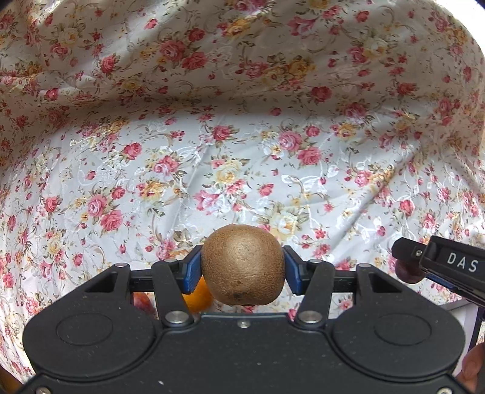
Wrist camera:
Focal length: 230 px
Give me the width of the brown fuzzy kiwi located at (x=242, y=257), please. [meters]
About 0.048 m.
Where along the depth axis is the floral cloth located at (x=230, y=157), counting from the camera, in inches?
It's roughly 9.9 in from the lens.
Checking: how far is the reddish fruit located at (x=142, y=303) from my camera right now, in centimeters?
It's roughly 17.8 cm from the lens.
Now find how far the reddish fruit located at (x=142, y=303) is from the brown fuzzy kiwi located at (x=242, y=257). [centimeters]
Straight line: 12.9 cm.
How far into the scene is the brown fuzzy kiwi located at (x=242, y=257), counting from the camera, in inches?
4.7 in, roughly.
